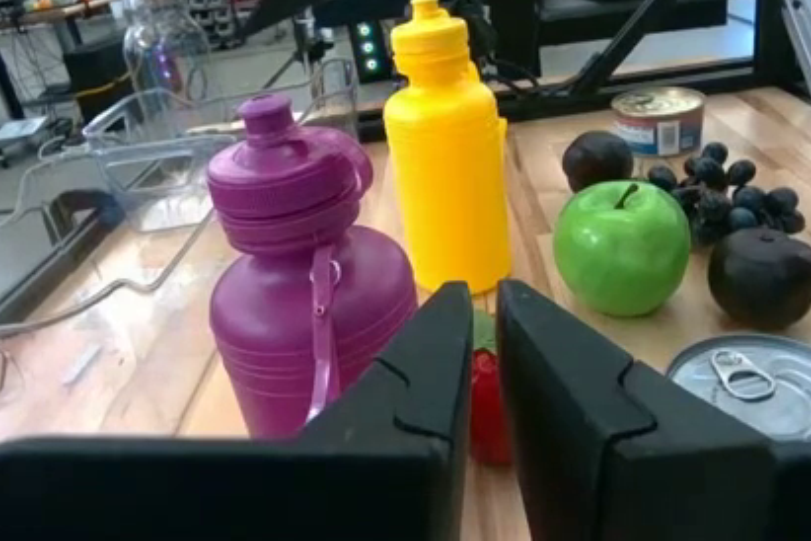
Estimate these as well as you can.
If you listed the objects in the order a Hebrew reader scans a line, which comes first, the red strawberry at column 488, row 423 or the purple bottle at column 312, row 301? the red strawberry
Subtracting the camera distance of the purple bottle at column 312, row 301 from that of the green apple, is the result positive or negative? positive
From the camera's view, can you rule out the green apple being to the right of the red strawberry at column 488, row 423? no
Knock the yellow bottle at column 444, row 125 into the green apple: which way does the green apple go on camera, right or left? right
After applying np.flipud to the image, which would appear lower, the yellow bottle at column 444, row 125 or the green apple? the yellow bottle
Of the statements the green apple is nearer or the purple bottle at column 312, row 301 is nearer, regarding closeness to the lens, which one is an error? the green apple is nearer
